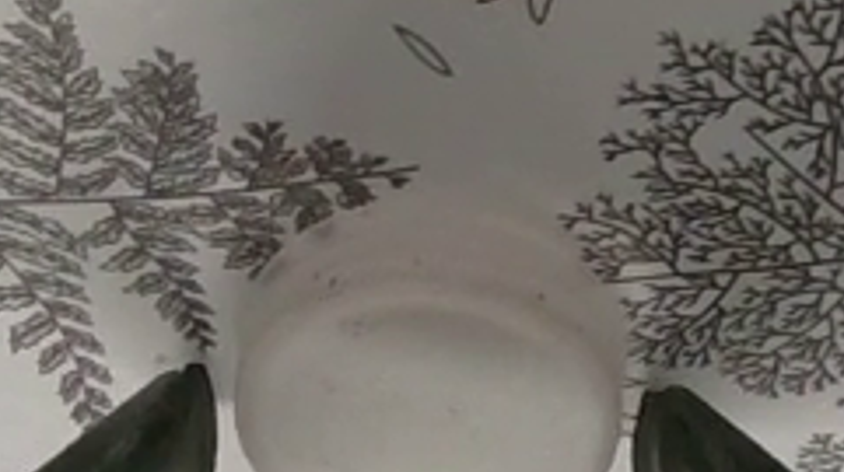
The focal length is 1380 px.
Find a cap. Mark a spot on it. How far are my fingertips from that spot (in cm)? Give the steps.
Where the fingertips would meet: pixel (421, 406), depth ≈ 14.9 cm
Cap: pixel (432, 368), depth ≈ 13.5 cm
Forward = object depth - fingertip depth = 13.5 - 14.9 = -1.4 cm
Right of the fingertips ≈ 0.1 cm
Down from the fingertips ≈ -0.5 cm
Distance = √(forward² + right² + down²) = √((-1.4)² + 0.1² + (-0.5)²) = 1.5 cm
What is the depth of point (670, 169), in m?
0.130
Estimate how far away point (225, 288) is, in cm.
14.3
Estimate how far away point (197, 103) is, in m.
0.129
